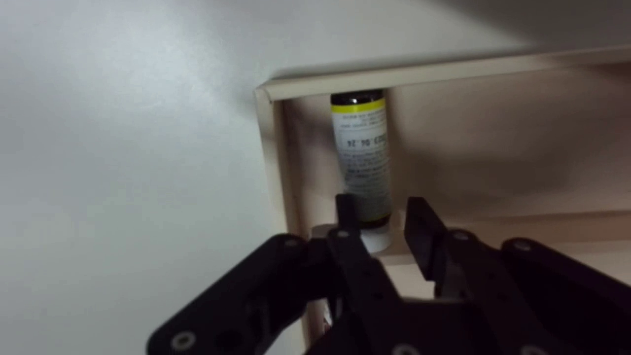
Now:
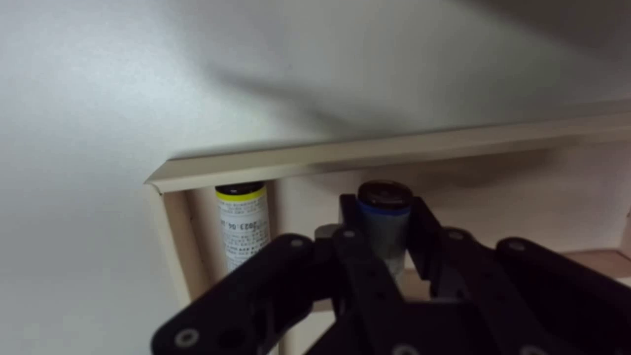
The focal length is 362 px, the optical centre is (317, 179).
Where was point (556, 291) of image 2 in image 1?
on the gripper
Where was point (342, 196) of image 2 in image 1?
on the gripper
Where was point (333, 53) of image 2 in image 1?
out of view
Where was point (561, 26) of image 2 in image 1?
out of view
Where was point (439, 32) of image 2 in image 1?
out of view
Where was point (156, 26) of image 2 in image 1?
out of view
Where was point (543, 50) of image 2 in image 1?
out of view
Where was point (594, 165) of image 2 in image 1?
out of view
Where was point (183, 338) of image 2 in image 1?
on the gripper
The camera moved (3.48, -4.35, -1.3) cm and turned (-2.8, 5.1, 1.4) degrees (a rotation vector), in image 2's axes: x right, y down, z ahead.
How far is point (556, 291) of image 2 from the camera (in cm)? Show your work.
Match in image 1: it moves with the camera, so can't triangulate
Estimated depth ≈ 10.5 cm
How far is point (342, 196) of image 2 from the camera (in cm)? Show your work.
Match in image 1: it moves with the camera, so can't triangulate
Estimated depth ≈ 16.5 cm
